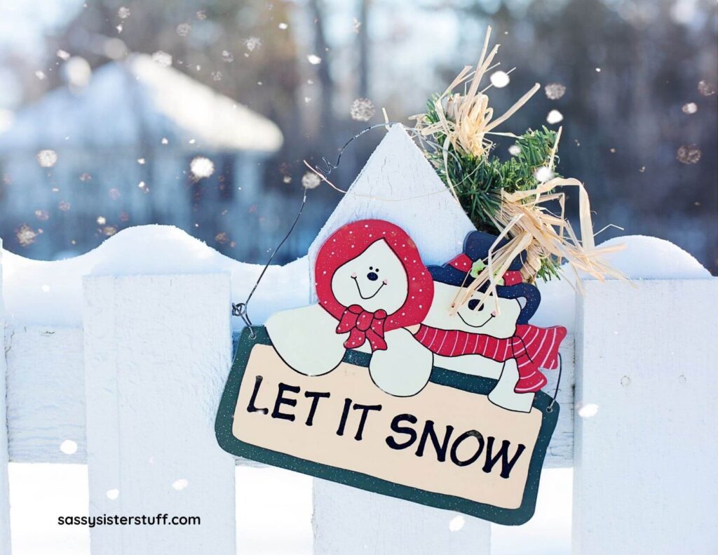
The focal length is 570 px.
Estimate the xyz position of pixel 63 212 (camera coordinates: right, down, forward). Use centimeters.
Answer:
(-147, -32, 286)

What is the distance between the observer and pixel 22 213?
9.29ft

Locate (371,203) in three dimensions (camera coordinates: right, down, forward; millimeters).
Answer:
(16, -93, 722)

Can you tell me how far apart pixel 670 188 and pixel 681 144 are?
23 cm

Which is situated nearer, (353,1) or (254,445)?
(254,445)

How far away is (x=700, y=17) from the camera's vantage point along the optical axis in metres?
2.99

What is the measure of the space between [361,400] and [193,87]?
2.49 m

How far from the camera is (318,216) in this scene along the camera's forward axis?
9.45ft

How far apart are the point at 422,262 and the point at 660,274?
0.33 meters

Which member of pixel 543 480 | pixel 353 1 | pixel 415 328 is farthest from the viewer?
pixel 353 1

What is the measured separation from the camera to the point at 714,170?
3006mm

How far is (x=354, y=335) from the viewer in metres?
0.71

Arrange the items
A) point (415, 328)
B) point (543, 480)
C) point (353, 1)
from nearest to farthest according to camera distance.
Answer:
1. point (415, 328)
2. point (543, 480)
3. point (353, 1)

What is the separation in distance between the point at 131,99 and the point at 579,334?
2.70m

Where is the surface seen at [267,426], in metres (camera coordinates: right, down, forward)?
(-0.11, 0.19, 0.72)

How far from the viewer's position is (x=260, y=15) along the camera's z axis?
2766mm

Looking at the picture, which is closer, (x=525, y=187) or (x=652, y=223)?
(x=525, y=187)

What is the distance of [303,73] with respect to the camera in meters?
2.77

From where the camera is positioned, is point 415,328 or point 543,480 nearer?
point 415,328

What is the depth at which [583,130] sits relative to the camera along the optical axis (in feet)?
9.47

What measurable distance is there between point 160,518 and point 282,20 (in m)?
2.54

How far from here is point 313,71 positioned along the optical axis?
2762 millimetres

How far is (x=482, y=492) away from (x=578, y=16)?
2.87 m
